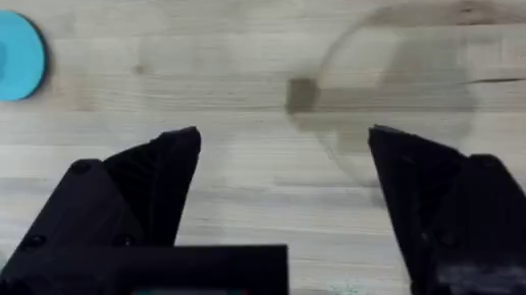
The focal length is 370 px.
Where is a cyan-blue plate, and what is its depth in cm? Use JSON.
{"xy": [4, 49], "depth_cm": 47.9}
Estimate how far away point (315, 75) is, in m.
0.422
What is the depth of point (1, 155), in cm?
50.6
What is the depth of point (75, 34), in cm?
46.4
